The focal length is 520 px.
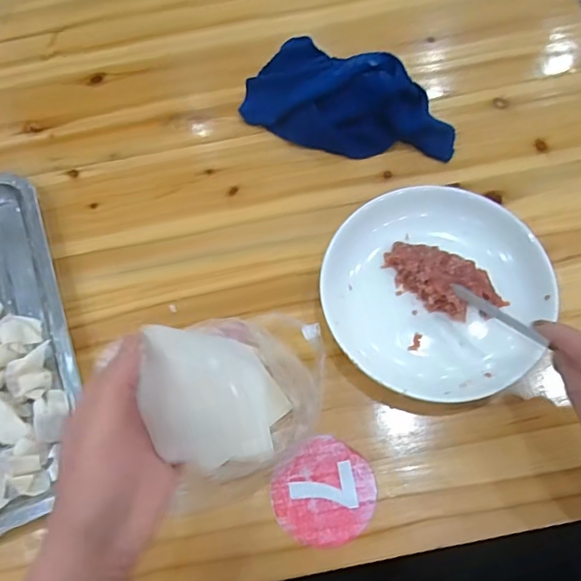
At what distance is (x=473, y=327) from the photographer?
406mm

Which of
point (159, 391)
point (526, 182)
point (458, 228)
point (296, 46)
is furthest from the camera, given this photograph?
point (296, 46)

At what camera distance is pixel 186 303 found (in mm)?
436

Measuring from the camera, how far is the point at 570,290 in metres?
0.42

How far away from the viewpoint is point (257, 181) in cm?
48.0

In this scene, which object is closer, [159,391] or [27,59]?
[159,391]

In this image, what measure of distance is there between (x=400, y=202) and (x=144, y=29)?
36.5 centimetres

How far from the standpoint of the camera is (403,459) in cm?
40.3

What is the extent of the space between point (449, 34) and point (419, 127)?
0.15 m

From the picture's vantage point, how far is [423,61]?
53.1 centimetres

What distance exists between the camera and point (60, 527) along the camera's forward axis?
0.25 metres

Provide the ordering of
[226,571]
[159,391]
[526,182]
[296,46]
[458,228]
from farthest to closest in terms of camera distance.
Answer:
[296,46], [526,182], [458,228], [226,571], [159,391]

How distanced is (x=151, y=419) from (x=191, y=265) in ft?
0.61

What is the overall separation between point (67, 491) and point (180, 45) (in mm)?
480

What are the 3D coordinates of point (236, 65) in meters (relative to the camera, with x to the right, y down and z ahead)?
(-0.057, -0.239, 0.551)

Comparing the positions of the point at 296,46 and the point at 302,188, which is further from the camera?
the point at 296,46

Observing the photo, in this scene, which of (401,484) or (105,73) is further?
(105,73)

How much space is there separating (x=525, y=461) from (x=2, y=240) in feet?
1.53

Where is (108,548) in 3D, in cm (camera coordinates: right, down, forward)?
(-9.1, 12.9, 25.7)

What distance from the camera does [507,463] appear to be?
37.3 centimetres

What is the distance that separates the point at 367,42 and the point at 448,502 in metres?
0.45

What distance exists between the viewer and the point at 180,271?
1.500 ft

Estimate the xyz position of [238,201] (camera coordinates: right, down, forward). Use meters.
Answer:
(-0.047, -0.082, 0.475)
